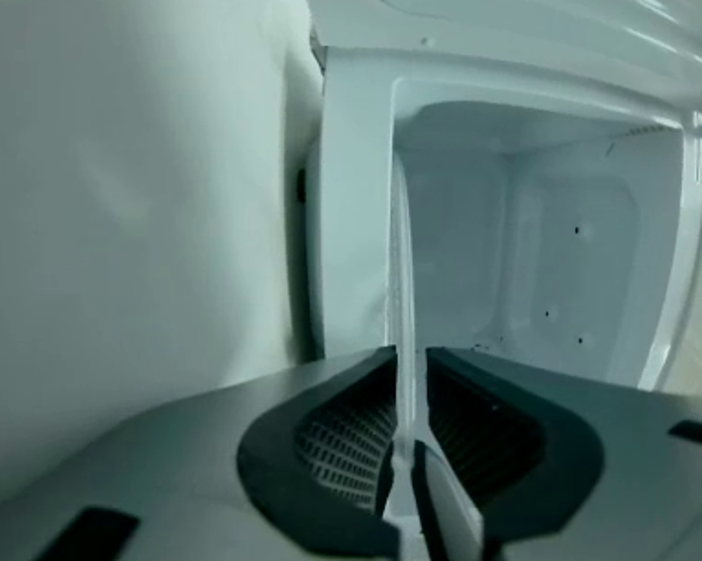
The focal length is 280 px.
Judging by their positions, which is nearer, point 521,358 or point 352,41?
point 352,41

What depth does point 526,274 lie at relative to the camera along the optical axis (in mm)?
319

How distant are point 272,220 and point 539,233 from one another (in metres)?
0.315

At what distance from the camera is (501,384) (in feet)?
0.247

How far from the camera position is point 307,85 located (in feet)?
0.416

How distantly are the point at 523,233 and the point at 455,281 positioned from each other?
0.386 ft

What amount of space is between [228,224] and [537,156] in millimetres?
316

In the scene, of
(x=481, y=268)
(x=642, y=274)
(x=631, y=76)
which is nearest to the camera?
(x=631, y=76)

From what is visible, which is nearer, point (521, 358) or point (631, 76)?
point (631, 76)

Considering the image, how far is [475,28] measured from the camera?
0.182ft

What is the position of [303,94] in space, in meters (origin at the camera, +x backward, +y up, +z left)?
(-0.125, 0.095, 0.029)

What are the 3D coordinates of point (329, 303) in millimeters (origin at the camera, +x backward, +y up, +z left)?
(-124, -10, 9)

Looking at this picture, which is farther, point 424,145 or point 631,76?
point 424,145

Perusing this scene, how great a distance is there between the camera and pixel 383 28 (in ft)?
0.210

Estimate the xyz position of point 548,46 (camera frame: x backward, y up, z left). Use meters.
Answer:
(-0.055, 0.077, -0.064)

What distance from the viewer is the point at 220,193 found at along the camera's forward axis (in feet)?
0.269

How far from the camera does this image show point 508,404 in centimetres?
6.6

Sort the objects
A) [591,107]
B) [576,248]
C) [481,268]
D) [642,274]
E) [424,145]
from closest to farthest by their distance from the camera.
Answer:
[591,107] → [642,274] → [576,248] → [424,145] → [481,268]

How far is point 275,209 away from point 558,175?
275 millimetres

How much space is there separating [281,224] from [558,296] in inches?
11.64

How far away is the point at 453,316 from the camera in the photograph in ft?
1.309

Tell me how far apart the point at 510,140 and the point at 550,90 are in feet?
0.680

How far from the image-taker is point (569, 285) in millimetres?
237
